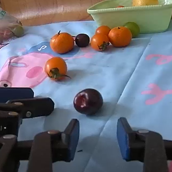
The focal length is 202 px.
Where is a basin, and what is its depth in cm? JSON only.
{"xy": [156, 19], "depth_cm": 33.2}
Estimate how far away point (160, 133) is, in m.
0.151
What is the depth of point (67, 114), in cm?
19.6
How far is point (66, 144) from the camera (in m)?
0.095
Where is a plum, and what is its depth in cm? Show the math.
Pixel: (89, 101)
Endpoints: (74, 96), (102, 106)
Apparent span = √((102 − 74)² + (106 − 96)²) = 30 px
Real span ≈ 2.7 cm
Distance from the camera = focal length × real span ÷ apparent span = 202 × 2.7 ÷ 30 = 18.2 cm
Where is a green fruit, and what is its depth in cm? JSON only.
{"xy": [133, 28], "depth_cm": 33.1}
